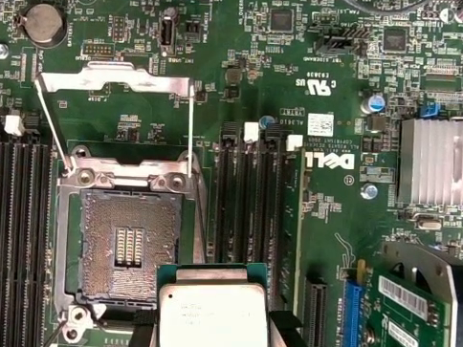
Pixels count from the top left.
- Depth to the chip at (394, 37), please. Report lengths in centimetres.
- 19.2 cm
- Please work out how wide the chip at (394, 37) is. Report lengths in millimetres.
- 12 mm
